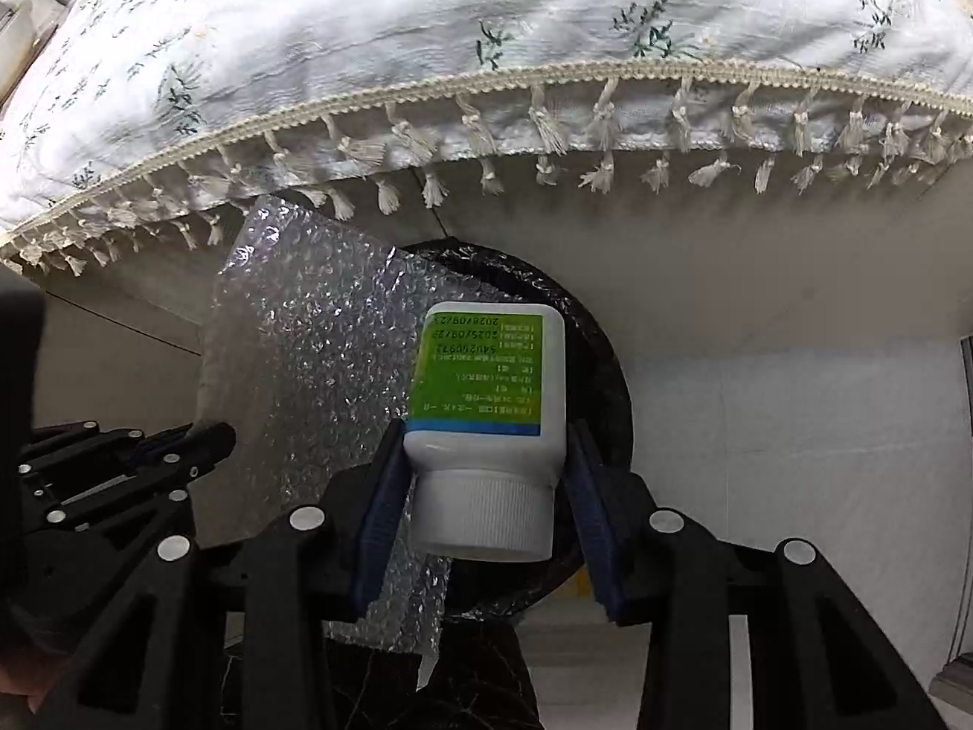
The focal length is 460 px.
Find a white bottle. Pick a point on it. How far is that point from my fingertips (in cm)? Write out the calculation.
Where the fingertips would meet: pixel (496, 446), depth ≈ 12.9 cm
White bottle: pixel (486, 425), depth ≈ 10.5 cm
Ahead = object depth - fingertip depth = 10.5 - 12.9 = -2.4 cm
Right of the fingertips ≈ -0.2 cm
Down from the fingertips ≈ -1.2 cm
Distance = √(ahead² + right² + down²) = √((-2.4)² + (-0.2)² + (-1.2)²) = 2.7 cm
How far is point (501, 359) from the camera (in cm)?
11.1
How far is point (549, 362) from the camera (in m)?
0.111
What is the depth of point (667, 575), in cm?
6.5
